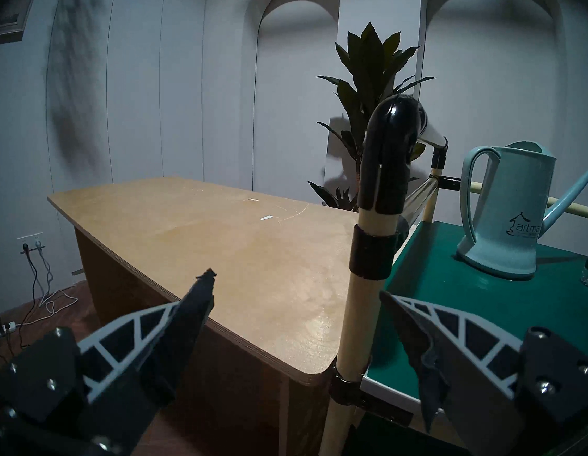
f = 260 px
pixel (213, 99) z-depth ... 209.1 centimetres.
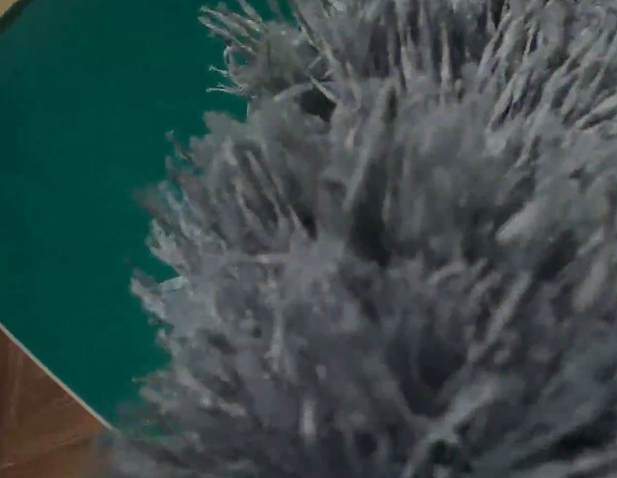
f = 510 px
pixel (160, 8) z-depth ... 39.2 centimetres.
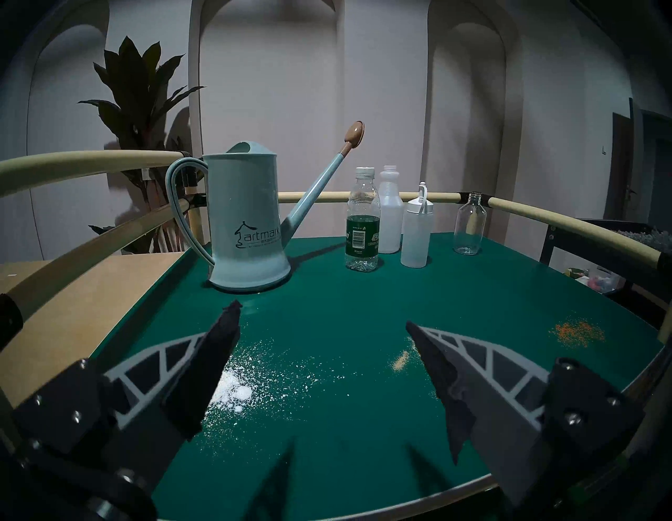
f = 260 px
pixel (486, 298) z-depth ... 38.6 centimetres.
